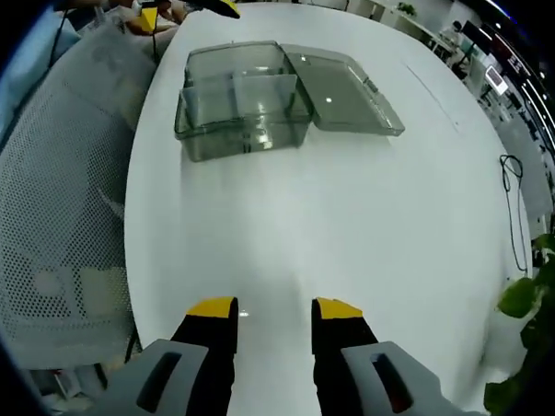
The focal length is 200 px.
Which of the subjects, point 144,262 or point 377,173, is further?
point 377,173

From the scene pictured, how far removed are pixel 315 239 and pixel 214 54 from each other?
0.254 m

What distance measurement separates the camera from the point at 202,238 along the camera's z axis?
15.2cm

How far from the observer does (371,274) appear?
0.154 meters

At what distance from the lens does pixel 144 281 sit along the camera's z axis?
134 mm

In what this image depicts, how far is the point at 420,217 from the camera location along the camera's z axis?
0.177m

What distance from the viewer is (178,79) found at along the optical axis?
21.8cm

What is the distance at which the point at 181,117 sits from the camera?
13.9 cm

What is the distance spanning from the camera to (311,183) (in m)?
0.177

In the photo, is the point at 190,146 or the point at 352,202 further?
the point at 352,202

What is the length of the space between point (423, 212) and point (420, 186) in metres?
0.033

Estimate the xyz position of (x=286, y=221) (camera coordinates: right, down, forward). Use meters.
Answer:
(0.008, 0.011, 0.163)

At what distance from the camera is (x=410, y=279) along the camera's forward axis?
154 mm

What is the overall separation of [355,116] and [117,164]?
0.958 feet

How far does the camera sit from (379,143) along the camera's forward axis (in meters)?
0.204

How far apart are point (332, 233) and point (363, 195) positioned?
52 mm

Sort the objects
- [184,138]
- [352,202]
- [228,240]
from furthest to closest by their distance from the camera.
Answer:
[352,202], [228,240], [184,138]

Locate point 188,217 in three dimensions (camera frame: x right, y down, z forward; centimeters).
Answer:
(-7.7, 0.8, 15.6)

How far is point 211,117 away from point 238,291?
7.08 inches

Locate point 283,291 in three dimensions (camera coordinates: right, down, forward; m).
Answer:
(0.005, 0.066, 0.144)

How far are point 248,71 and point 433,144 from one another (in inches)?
11.80

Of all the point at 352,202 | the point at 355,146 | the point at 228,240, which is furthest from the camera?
the point at 355,146

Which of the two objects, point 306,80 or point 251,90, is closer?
point 251,90
